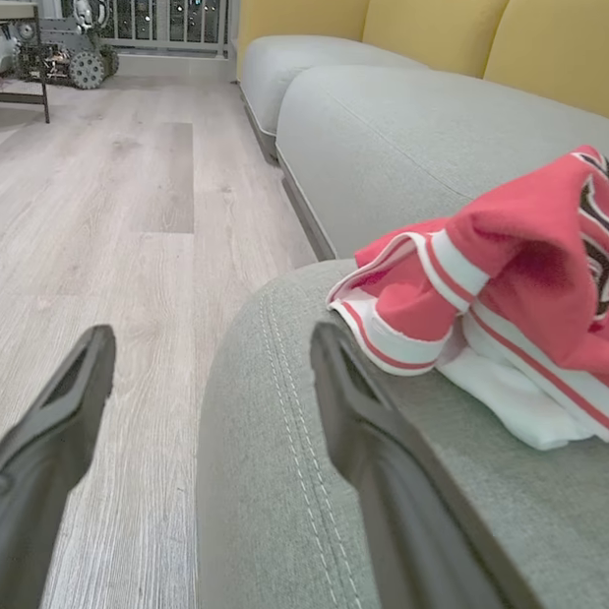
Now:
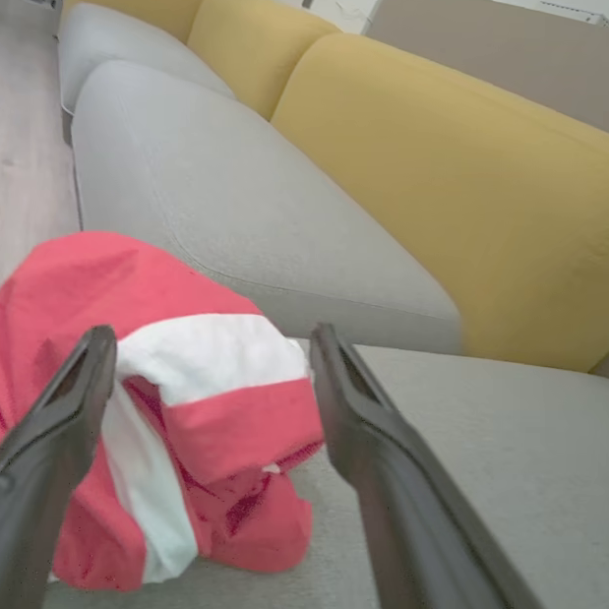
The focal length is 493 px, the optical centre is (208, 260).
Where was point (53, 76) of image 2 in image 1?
[241, 113]
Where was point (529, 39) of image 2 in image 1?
out of view
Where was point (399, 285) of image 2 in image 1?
out of view
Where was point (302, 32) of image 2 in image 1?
out of view
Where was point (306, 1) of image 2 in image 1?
out of view
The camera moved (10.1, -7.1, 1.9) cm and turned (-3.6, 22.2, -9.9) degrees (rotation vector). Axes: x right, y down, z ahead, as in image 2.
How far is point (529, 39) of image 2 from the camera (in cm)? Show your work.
In image 1: out of view, so can't triangulate
Depth by eye ≈ 118.7 cm
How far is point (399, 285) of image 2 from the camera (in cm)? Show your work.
In image 1: out of view, so can't triangulate
Depth by eye ≈ 77.4 cm
